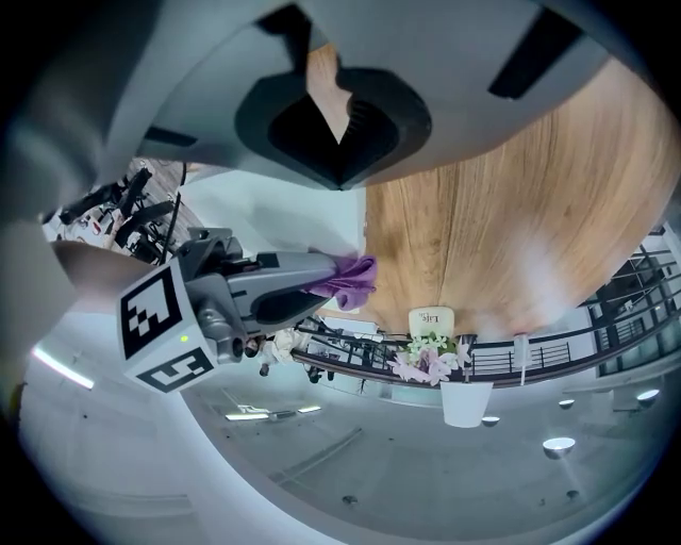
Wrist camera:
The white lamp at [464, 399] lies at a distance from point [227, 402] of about 5.068 meters.
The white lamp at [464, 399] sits 0.416 meters from the camera.
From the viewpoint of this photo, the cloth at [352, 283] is 0.161 meters away.
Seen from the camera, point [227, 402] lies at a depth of 2.874 meters.
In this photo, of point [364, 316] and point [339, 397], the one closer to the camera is point [364, 316].
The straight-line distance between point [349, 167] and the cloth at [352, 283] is 0.106 meters.
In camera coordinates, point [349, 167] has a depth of 0.087 meters.
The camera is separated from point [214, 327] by 0.106 meters.
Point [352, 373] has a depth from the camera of 0.938 meters.
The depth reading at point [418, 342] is 0.326 meters.
